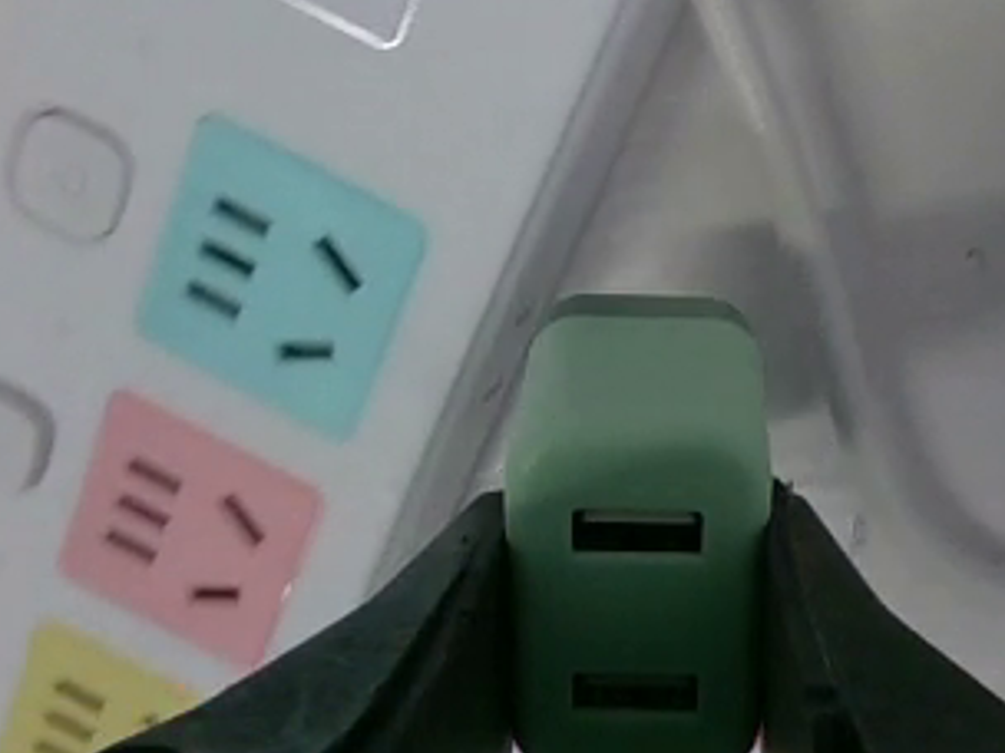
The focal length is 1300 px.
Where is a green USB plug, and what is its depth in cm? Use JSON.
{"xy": [636, 533], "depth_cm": 12.7}
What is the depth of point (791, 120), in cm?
17.9
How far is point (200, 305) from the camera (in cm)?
17.0
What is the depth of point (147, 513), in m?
0.182
